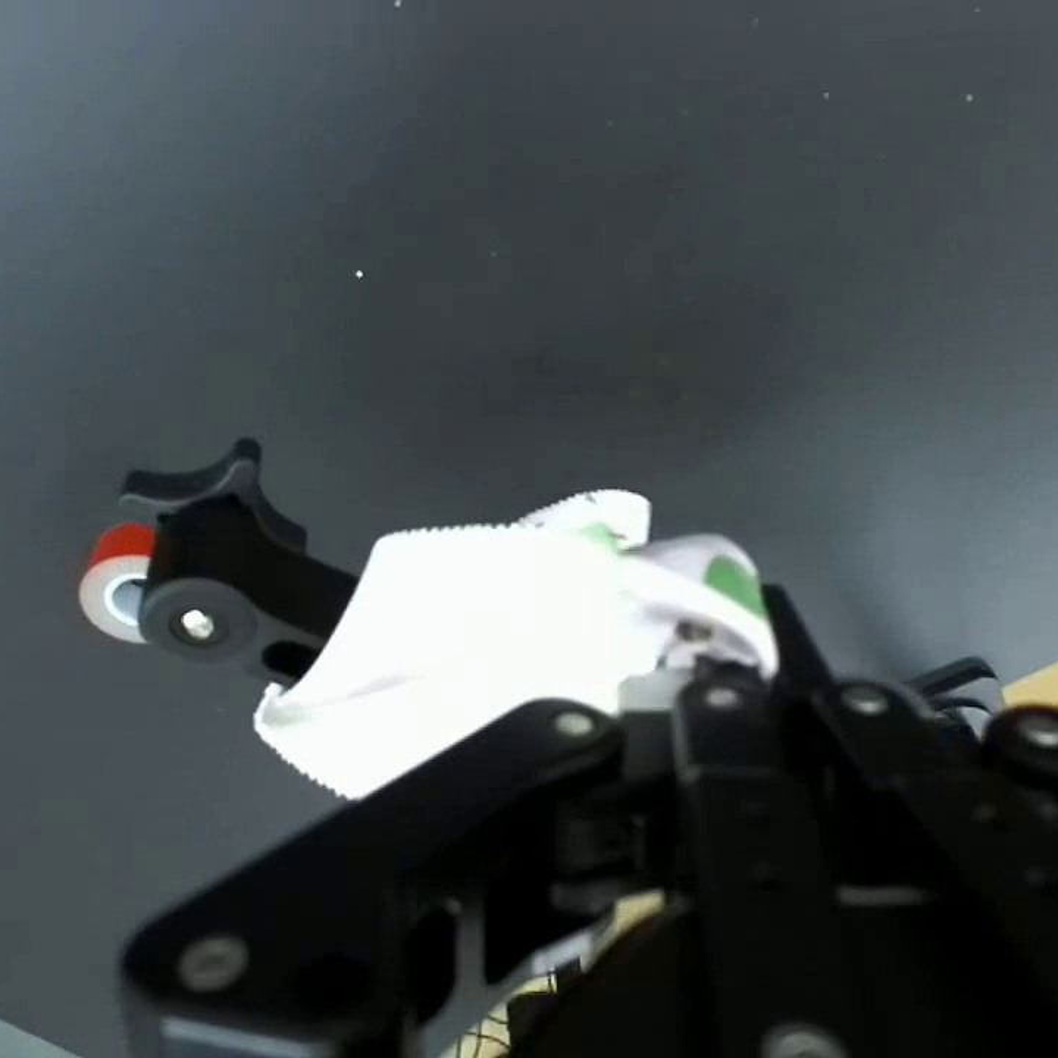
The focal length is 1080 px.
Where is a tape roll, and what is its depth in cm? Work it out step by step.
Position in the image: (119, 556)
Opposite edges: (108, 636), (121, 525)
Apparent span = √((121 - 108)² + (636 - 525)²) = 112 px
True span ≈ 5.3 cm
Distance = focal length × true span / apparent span = 1080 × 5.3 / 112 = 51.1 cm
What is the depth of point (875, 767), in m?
0.113
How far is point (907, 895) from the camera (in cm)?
9.8
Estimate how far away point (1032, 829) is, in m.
0.097
